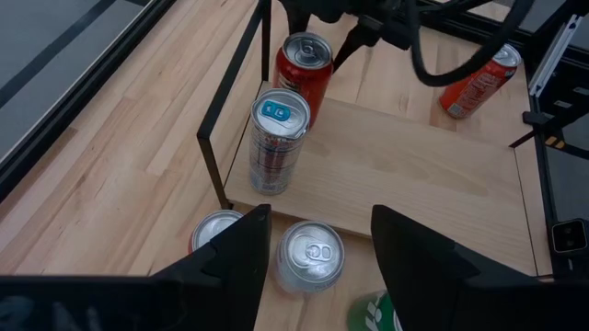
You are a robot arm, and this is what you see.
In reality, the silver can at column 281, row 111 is 4.9 centimeters wide.
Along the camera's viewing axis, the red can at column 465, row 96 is 49.4 centimeters out.
